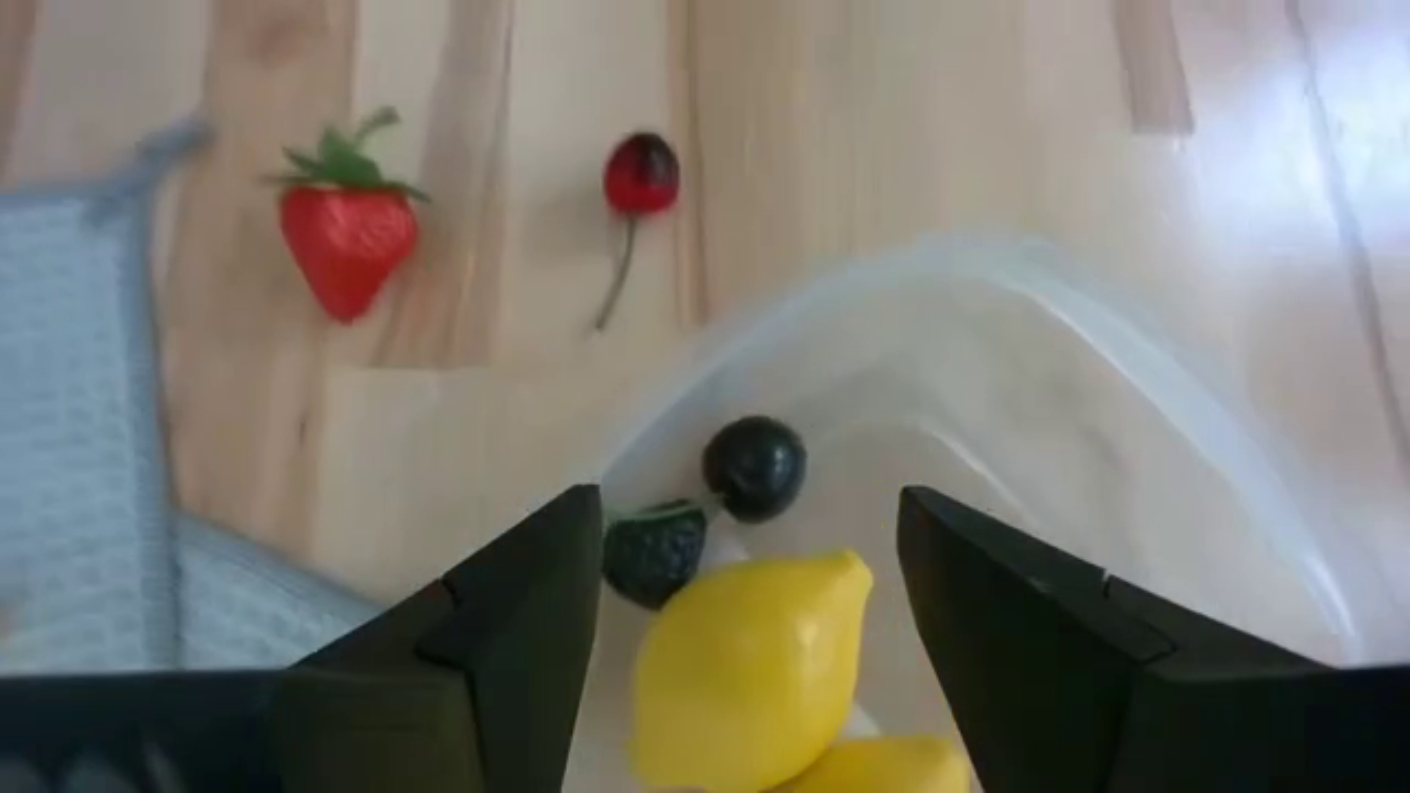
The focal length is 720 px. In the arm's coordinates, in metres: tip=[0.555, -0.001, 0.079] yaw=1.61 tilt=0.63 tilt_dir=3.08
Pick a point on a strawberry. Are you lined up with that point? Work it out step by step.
Strawberry: pixel (346, 225)
Where the gripper would land if lowered vertically: (722, 545)
Error right in the image ≈ -0.090 m
Error up in the image ≈ 0.072 m
Image right, in the arm's axes = (cos(yaw), sin(yaw)) = (cos(1.61), sin(1.61)) = (-0.039, 0.999)
Image up, in the arm's axes = (-sin(yaw), cos(yaw)) = (-0.999, -0.039)
Move = error right · image right + error up · image up = -0.090 · (-0.039, 0.999) + 0.072 · (-0.999, -0.039) = (-0.068, -0.093) m
Goal = tip + move = (0.555, -0.001) + (-0.068, -0.093) = (0.487, -0.094) m
Length of the move = √((-0.068)² + (-0.093)²) = 0.115 m
Lined up (within 0.02 m)? 0.115 ≥ 0.02, so no
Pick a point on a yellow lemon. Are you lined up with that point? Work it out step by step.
Yellow lemon: pixel (750, 672)
Where the gripper would land if lowered vertically: (722, 545)
Error right in the image ≈ 0.002 m
Error up in the image ≈ -0.026 m
Image right, in the arm's axes = (cos(yaw), sin(yaw)) = (cos(1.61), sin(1.61)) = (-0.039, 0.999)
Image up, in the arm's axes = (-sin(yaw), cos(yaw)) = (-0.999, -0.039)
Move = error right · image right + error up · image up = 0.002 · (-0.039, 0.999) + (-0.026) · (-0.999, -0.039) = (0.026, 0.003) m
Goal = tip + move = (0.555, -0.001) + (0.026, 0.003) = (0.581, 0.002) m
Length of the move = √(0.026² + 0.003²) = 0.026 m
Lined up (within 0.02 m)? 0.026 ≥ 0.02, so no
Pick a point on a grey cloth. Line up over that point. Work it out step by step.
Grey cloth: pixel (89, 419)
Where the gripper would land if lowered vertically: (722, 545)
Error right in the image ≈ -0.156 m
Error up in the image ≈ 0.028 m
Image right, in the arm's axes = (cos(yaw), sin(yaw)) = (cos(1.61), sin(1.61)) = (-0.039, 0.999)
Image up, in the arm's axes = (-sin(yaw), cos(yaw)) = (-0.999, -0.039)
Move = error right · image right + error up · image up = -0.156 · (-0.039, 0.999) + 0.028 · (-0.999, -0.039) = (-0.022, -0.157) m
Goal = tip + move = (0.555, -0.001) + (-0.022, -0.157) = (0.533, -0.158) m
Length of the move = √((-0.022)² + (-0.157)²) = 0.159 m
Lined up before moving (within 0.02 m)? 0.159 ≥ 0.02, so no
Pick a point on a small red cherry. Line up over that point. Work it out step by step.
Small red cherry: pixel (640, 172)
Where the gripper would land if lowered vertically: (722, 545)
Error right in the image ≈ -0.022 m
Error up in the image ≈ 0.095 m
Image right, in the arm's axes = (cos(yaw), sin(yaw)) = (cos(1.61), sin(1.61)) = (-0.039, 0.999)
Image up, in the arm's axes = (-sin(yaw), cos(yaw)) = (-0.999, -0.039)
Move = error right · image right + error up · image up = -0.022 · (-0.039, 0.999) + 0.095 · (-0.999, -0.039) = (-0.094, -0.026) m
Goal = tip + move = (0.555, -0.001) + (-0.094, -0.026) = (0.461, -0.027) m
Length of the move = √((-0.094)² + (-0.026)²) = 0.098 m
Lined up before moving (within 0.02 m)? 0.098 ≥ 0.02, so no
